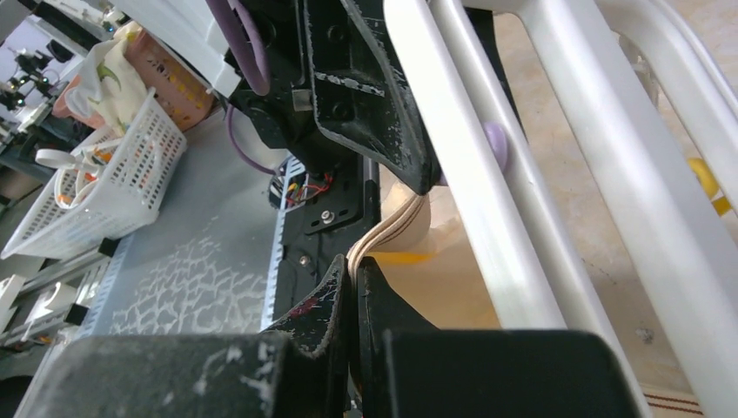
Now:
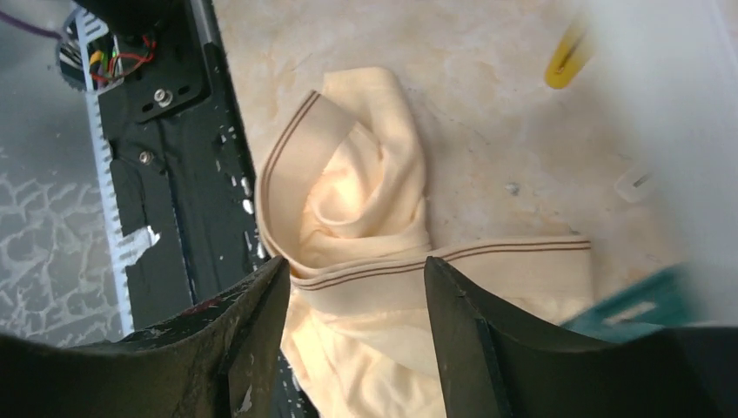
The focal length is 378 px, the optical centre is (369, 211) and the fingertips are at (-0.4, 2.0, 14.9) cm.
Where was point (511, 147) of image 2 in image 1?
[639, 291]
